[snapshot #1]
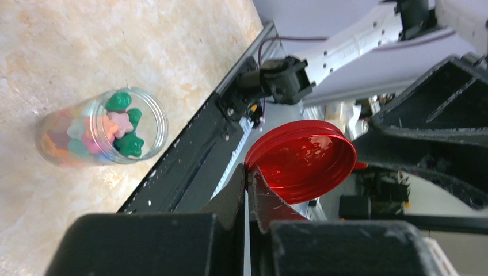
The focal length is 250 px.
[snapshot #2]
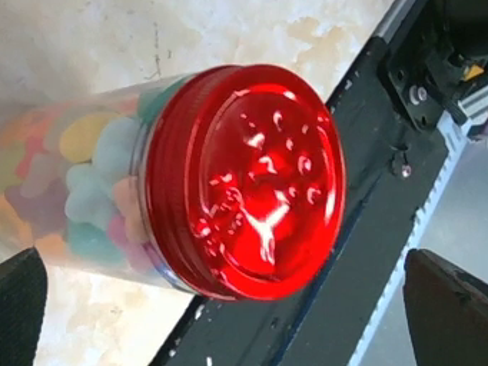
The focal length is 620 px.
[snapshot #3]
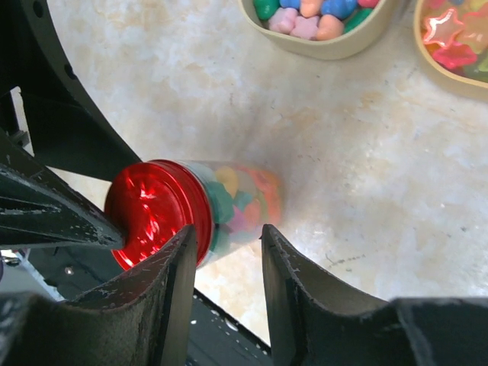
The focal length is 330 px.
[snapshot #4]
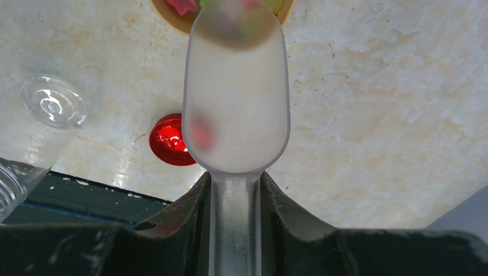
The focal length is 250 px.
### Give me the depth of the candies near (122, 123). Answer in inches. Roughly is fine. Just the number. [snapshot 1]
8

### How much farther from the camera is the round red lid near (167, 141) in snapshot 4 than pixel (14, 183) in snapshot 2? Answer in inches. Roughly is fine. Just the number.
3

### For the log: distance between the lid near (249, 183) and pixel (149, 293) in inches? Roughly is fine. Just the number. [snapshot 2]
6

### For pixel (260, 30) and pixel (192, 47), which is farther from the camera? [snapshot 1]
pixel (260, 30)

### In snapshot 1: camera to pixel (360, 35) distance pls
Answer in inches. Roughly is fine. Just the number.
17

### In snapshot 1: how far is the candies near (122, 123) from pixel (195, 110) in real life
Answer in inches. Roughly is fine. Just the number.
9

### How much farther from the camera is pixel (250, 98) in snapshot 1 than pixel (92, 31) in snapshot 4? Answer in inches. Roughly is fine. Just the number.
12

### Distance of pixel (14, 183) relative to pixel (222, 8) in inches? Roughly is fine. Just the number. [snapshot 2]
6

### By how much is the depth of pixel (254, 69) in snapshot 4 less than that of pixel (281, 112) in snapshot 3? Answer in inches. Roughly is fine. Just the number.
5

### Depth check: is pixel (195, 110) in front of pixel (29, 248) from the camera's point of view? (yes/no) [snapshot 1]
no

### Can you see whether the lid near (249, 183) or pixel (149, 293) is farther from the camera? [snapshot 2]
pixel (149, 293)

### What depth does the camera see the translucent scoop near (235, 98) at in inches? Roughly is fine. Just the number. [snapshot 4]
5

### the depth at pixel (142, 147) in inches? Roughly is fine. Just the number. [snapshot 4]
11

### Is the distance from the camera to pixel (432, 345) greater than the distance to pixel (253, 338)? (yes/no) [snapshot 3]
no

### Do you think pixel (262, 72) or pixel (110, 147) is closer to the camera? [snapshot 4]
pixel (262, 72)

